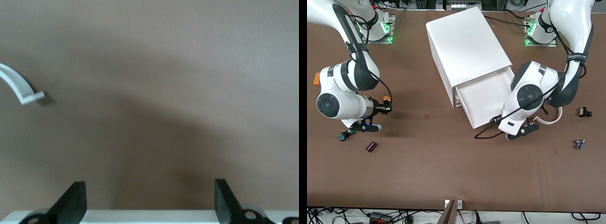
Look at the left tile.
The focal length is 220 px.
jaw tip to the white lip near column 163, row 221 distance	2.7 cm
